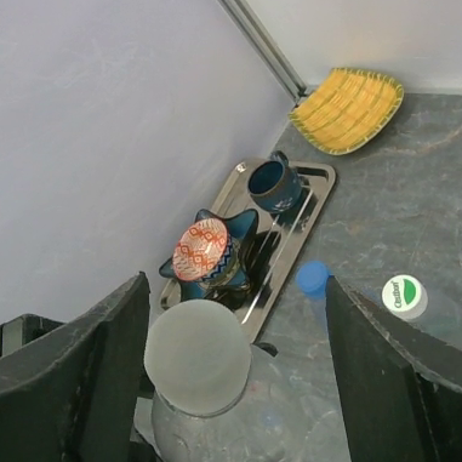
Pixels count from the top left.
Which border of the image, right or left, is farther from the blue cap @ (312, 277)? left
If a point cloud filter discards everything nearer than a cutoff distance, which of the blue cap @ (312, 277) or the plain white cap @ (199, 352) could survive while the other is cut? the blue cap
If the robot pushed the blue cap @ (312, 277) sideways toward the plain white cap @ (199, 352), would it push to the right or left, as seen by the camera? left
